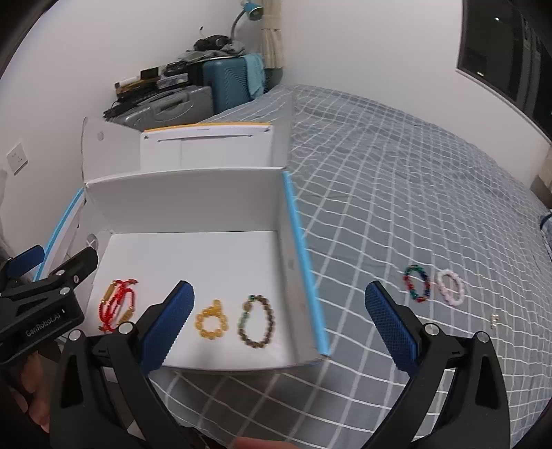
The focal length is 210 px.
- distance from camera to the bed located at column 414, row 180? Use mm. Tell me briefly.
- Approximately 554 mm.
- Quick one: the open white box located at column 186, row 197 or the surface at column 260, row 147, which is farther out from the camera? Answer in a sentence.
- That's the surface at column 260, row 147.
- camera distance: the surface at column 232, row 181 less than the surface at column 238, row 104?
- yes
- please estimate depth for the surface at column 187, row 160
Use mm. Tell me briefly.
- About 462 mm from the camera.
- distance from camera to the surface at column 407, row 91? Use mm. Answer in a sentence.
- The depth is 792 mm.
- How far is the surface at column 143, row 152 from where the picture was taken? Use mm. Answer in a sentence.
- The camera is 434 mm from the surface at column 143, row 152.
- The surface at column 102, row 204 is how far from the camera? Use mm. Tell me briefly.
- About 266 mm.
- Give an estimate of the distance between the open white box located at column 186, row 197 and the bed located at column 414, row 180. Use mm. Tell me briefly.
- Roughly 615 mm in a straight line.
